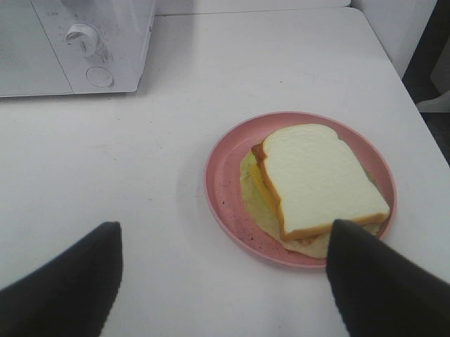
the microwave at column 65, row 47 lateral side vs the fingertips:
left
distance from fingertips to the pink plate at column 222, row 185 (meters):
0.294
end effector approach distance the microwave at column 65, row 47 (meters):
0.382
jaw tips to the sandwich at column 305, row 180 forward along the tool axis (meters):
0.226
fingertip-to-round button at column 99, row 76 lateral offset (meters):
0.168 left
